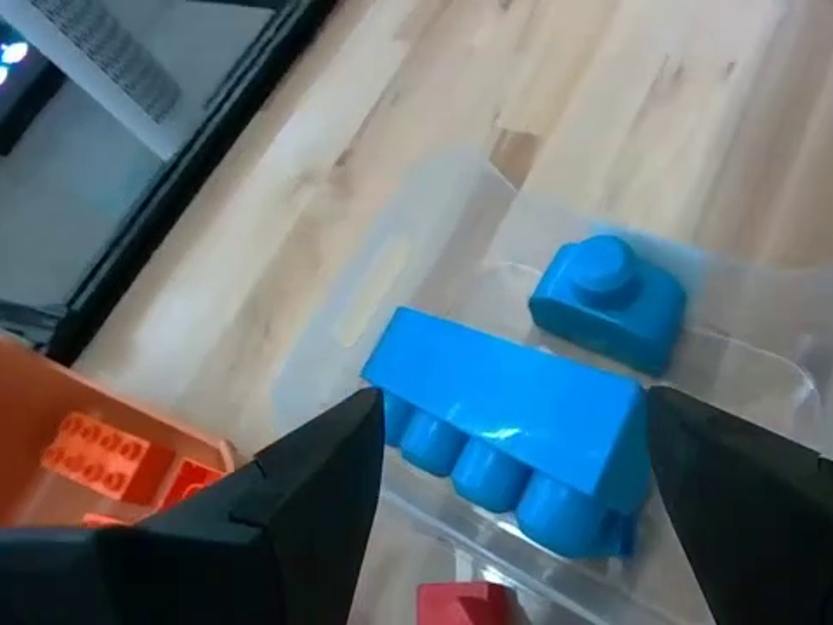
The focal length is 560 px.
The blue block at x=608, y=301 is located 130 millimetres from the end effector's fingertips.
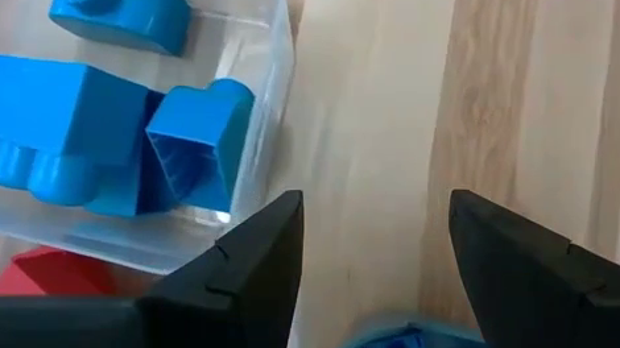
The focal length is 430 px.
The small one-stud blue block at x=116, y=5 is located 179 millimetres from the end effector's fingertips.
